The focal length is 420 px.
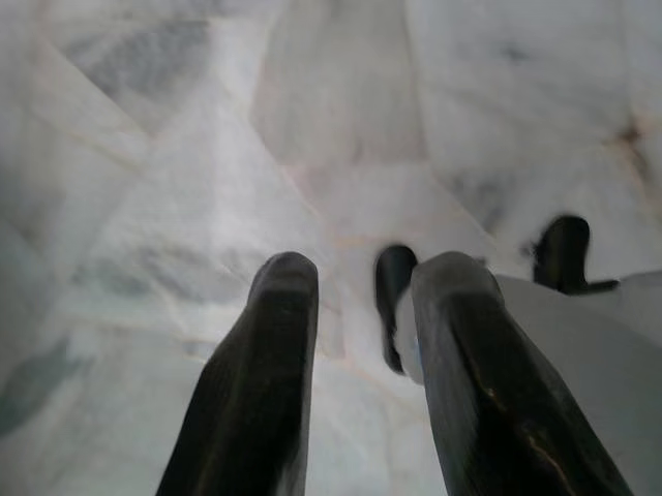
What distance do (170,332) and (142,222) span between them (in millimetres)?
181

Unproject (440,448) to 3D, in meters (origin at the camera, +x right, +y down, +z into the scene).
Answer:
(0.025, 0.047, 0.097)

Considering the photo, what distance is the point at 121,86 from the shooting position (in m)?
0.644

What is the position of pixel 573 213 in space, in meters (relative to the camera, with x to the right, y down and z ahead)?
(0.368, -0.051, 0.634)

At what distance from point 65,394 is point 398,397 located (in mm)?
552

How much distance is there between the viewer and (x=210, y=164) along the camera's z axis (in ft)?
2.122

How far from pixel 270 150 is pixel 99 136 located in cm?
27.1

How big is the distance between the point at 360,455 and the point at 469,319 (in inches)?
26.84

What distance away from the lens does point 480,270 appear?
9.4cm

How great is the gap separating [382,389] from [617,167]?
49.7 centimetres

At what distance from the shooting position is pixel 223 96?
63.9 centimetres

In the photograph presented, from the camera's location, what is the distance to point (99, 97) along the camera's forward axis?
2.121 ft

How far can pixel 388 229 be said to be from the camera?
644 millimetres

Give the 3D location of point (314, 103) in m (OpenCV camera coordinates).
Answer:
(-0.028, -0.218, 0.636)

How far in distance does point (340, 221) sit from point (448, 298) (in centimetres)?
57.2

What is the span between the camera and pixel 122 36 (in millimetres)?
638

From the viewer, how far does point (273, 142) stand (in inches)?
25.24

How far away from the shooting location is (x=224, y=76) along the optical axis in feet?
2.091
